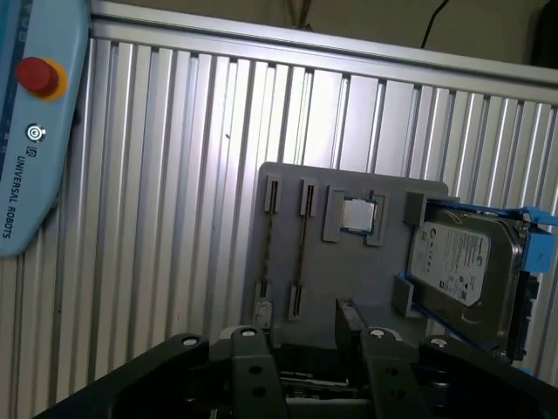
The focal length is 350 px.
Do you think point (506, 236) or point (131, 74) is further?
point (131, 74)

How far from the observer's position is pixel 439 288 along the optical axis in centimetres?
31.2

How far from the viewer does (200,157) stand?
359mm

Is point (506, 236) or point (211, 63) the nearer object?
point (506, 236)

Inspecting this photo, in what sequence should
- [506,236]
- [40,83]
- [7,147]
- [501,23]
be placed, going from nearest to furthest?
[506,236] < [40,83] < [7,147] < [501,23]

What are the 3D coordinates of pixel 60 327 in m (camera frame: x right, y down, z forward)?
(-0.237, 0.123, 0.368)

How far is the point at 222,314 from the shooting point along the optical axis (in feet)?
1.236

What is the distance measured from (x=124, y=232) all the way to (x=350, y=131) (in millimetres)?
261

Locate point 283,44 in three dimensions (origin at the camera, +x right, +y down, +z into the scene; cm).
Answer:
(0.4, -17.5, 35.6)

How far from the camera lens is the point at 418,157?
373 mm

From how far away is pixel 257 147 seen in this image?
1.186ft

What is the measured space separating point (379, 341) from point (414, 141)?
1.014 feet

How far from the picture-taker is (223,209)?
366mm

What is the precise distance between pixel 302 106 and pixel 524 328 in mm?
270

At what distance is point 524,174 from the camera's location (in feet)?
1.260

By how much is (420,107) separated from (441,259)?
0.165 metres

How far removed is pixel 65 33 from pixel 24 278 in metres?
0.249

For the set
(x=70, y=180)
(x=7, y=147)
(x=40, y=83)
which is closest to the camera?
(x=40, y=83)

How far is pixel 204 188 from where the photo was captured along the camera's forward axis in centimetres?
36.2

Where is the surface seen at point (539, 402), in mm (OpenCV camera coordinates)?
(58, 43, 77)

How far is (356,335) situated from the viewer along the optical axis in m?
0.118

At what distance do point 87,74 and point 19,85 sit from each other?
0.192 feet
